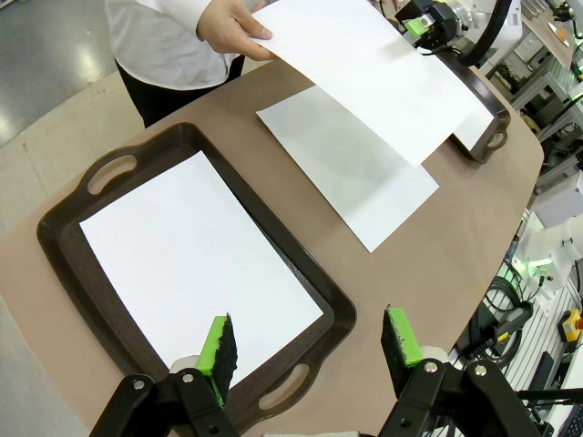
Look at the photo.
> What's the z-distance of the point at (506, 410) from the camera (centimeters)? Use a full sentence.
The point at (506, 410) has a depth from the camera of 6.9 centimeters.
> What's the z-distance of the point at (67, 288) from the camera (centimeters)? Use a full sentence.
The point at (67, 288) lies at roughly 34.7 centimeters from the camera.
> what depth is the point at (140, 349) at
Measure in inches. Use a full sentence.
The camera is separated from the point at (140, 349) by 14.5 inches.
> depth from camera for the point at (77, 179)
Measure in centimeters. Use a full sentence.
The point at (77, 179) sits 40.9 centimeters from the camera.
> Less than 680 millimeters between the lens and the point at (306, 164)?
Yes.
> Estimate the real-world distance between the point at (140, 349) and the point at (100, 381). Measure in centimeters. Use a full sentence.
Taking depth into account, the point at (140, 349) and the point at (100, 381) are 7.7 centimeters apart.
